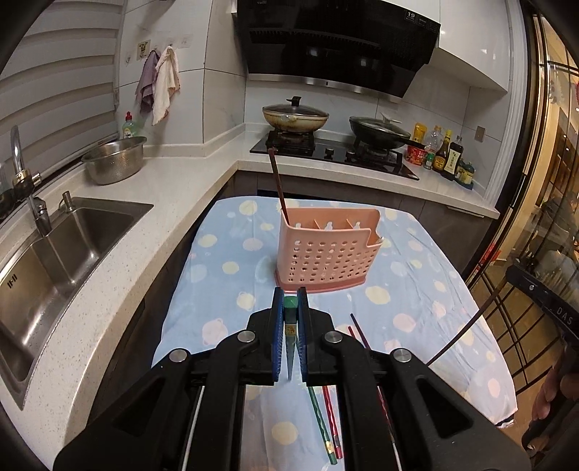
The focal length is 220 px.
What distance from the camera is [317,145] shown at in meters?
1.071

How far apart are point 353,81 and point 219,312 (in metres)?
1.249

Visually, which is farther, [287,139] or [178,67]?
[287,139]

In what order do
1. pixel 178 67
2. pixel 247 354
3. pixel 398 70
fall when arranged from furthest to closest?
pixel 398 70, pixel 178 67, pixel 247 354

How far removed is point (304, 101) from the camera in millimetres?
1149

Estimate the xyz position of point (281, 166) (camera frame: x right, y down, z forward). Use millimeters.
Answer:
(-32, -252, 798)

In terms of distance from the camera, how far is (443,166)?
1042 millimetres

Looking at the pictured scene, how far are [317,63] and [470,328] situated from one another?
4.164 ft

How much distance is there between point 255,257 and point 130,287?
262 millimetres

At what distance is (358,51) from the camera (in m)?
0.785

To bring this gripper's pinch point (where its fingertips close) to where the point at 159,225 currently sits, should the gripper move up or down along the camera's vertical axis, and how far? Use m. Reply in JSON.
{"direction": "up", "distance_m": 0.056}

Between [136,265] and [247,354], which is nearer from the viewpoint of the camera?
[247,354]

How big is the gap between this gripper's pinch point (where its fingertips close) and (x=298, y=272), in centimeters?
24.8

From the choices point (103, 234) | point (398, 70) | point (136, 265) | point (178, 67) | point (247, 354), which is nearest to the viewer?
point (247, 354)

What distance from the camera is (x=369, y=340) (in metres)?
0.333

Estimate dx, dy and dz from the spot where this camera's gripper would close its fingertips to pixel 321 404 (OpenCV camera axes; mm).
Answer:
(44, 200, 112)

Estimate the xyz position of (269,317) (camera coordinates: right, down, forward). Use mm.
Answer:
(-9, 35, 90)

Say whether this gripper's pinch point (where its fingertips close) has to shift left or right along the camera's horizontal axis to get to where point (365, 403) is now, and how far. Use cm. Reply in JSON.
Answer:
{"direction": "right", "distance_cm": 1.9}

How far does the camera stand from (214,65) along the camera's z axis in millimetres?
654

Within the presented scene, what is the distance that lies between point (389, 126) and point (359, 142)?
231 mm

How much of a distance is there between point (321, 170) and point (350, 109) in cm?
66.7

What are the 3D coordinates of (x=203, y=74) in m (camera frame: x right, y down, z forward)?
(-0.312, -0.579, 0.605)

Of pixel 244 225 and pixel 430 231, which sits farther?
pixel 430 231

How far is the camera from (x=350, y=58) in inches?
33.12

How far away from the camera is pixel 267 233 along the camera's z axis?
1.762 feet

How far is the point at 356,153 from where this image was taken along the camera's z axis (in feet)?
3.343

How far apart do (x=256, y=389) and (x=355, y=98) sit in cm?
139.6
